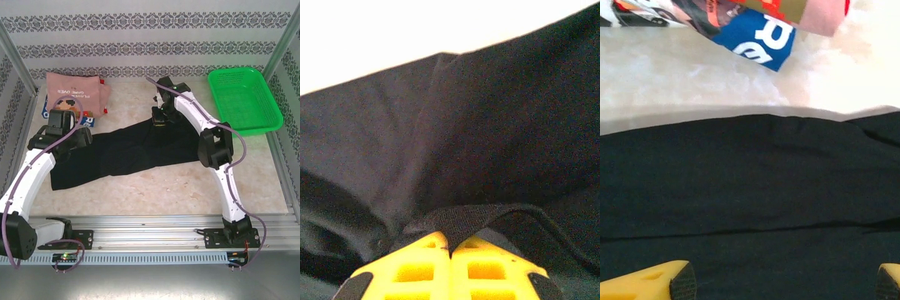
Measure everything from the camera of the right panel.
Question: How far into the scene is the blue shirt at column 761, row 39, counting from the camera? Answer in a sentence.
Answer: The depth is 26.2 centimeters.

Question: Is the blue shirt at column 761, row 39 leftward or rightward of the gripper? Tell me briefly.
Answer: Going by the photo, left.

